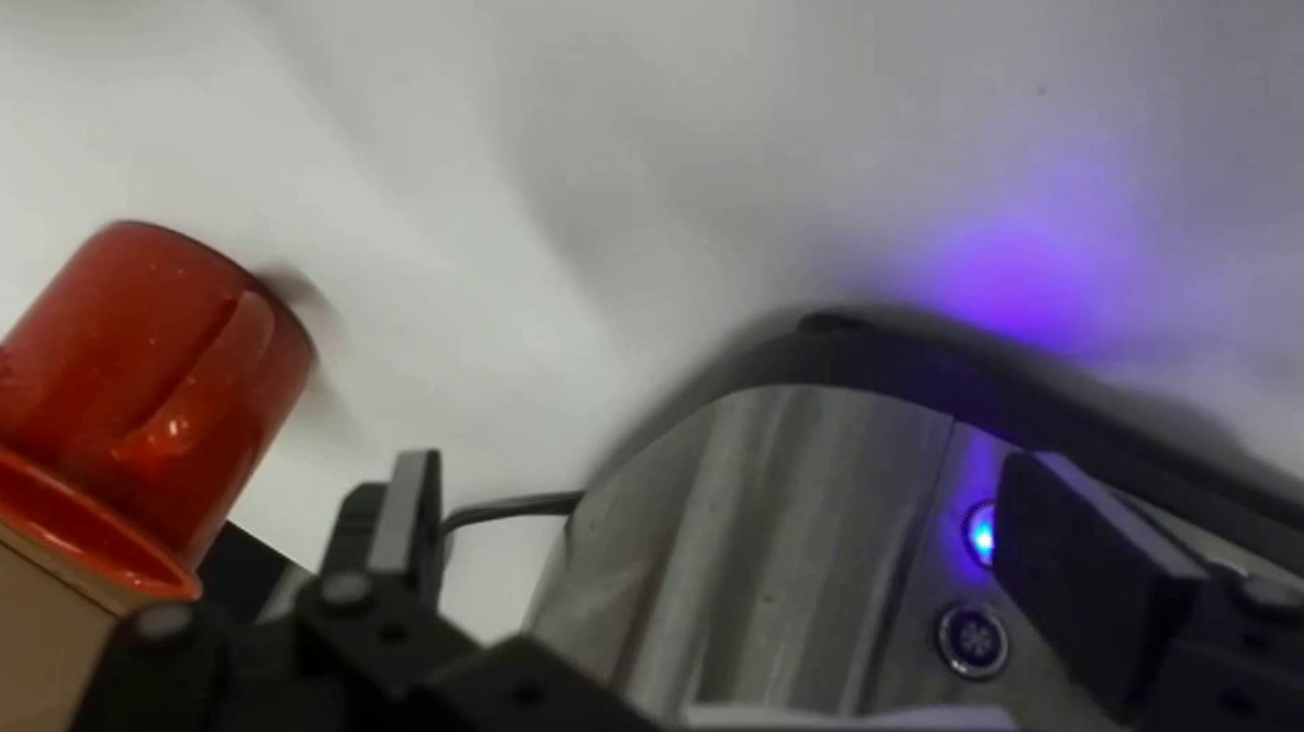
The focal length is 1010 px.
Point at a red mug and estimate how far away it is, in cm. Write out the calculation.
Location: (103, 431)
Opposite edges: (8, 333), (254, 465)
Span in pixels = sqrt((254 - 8)**2 + (465 - 333)**2) = 279 px
Real span ~ 7.5 cm
Depth = focal length * real span / span in pixels = 1010 * 7.5 / 279 = 27.2 cm
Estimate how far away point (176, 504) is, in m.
0.270
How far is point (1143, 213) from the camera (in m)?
0.154
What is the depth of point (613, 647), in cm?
17.7
